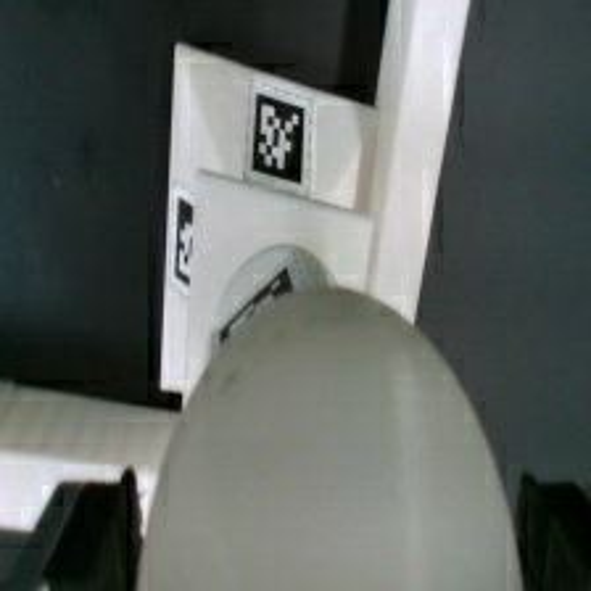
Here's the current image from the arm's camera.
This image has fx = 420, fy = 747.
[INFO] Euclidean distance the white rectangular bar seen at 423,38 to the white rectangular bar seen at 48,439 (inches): 7
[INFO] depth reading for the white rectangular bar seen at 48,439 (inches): 7
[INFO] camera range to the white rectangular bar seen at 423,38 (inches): 6
